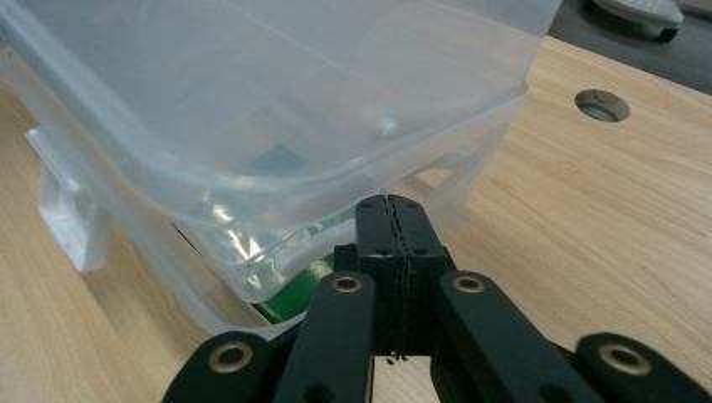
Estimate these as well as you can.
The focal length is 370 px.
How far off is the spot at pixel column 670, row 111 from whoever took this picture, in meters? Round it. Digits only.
0.34
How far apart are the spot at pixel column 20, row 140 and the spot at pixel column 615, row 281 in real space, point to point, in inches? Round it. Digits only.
20
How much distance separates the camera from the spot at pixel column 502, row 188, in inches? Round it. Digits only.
11
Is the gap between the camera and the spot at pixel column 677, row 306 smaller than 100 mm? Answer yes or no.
no
